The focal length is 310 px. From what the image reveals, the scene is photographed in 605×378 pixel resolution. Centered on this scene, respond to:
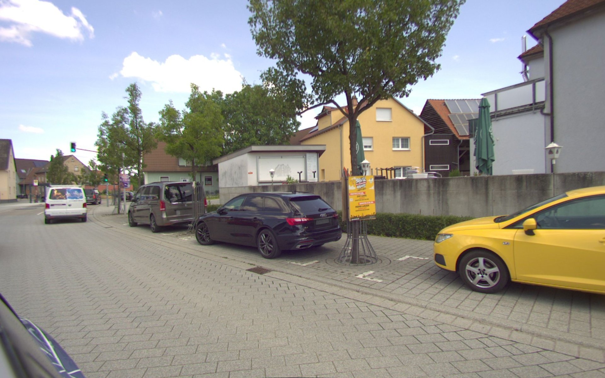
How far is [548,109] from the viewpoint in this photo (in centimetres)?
1255

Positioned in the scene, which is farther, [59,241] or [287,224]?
[59,241]

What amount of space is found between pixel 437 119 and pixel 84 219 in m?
32.2

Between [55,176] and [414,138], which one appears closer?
[414,138]

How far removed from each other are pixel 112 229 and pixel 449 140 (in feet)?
97.8

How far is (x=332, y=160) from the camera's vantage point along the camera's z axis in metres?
31.7

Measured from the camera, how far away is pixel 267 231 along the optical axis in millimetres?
6756

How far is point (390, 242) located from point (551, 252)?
4.67 m

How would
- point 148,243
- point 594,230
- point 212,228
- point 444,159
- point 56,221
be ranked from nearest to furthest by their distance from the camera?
point 594,230, point 212,228, point 148,243, point 56,221, point 444,159

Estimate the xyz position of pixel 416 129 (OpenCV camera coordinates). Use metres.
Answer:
(11.61, -5.51, 30.79)

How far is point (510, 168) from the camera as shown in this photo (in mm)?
13863

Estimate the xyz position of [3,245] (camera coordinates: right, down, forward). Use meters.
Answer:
(-9.31, 1.77, 9.97)

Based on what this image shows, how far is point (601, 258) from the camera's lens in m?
3.52

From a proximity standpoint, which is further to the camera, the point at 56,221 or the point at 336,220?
the point at 56,221

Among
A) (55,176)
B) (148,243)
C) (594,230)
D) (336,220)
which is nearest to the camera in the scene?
(594,230)

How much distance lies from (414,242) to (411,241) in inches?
7.3

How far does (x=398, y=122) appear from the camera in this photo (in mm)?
30439

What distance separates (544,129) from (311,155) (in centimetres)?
984

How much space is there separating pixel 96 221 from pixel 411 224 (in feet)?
59.7

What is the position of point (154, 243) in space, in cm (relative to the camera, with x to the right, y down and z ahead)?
(-458, 172, 1007)

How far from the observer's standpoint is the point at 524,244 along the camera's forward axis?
3989 mm

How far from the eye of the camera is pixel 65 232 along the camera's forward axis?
13.6 meters

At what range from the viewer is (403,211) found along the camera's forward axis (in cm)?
971
